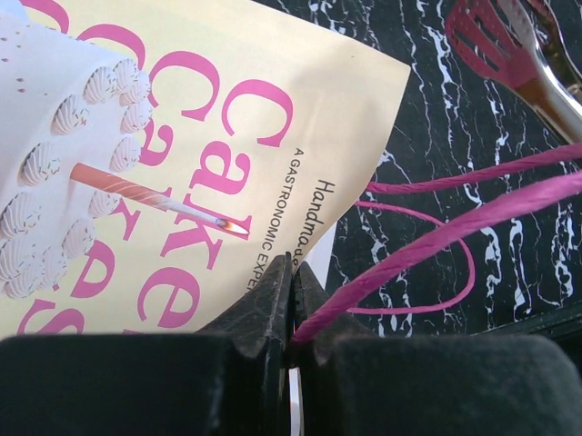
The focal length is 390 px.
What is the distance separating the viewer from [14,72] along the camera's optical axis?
0.363 ft

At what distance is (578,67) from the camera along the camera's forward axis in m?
0.49

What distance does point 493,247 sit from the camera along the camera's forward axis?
1.366 feet

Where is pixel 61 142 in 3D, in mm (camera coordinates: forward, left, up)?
(121, 70, 23)

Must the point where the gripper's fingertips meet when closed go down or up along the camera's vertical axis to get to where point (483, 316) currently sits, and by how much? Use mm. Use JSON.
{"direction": "down", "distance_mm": 82}

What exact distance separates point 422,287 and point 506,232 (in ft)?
0.42

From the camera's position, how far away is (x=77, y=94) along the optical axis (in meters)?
0.12

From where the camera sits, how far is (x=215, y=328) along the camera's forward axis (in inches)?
3.43

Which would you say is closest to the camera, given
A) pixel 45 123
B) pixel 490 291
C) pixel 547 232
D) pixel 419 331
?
pixel 45 123

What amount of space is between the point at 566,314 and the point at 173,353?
534mm

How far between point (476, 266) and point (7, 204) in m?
0.41

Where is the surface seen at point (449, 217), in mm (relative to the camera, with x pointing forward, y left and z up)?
(401, -163, 0)

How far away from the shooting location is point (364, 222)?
365 millimetres

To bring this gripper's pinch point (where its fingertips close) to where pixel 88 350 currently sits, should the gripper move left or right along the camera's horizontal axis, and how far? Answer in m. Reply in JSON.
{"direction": "left", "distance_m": 0.018}

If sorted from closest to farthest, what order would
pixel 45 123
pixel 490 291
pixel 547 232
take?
pixel 45 123, pixel 490 291, pixel 547 232

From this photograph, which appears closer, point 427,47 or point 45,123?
point 45,123

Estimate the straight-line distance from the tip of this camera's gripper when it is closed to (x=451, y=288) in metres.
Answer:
0.30

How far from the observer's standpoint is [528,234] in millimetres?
436

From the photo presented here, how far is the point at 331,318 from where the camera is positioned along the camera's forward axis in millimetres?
89

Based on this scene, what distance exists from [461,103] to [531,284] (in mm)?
216

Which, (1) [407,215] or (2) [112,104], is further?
(1) [407,215]

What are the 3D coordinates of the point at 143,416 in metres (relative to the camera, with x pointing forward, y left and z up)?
(0.033, 0.012, -0.017)

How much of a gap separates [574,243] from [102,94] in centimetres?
52.4

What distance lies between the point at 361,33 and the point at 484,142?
17.8 cm

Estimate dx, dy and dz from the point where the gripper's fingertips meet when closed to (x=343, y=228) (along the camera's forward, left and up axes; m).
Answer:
(0.208, -0.047, 0.011)

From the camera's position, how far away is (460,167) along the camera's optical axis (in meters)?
0.41
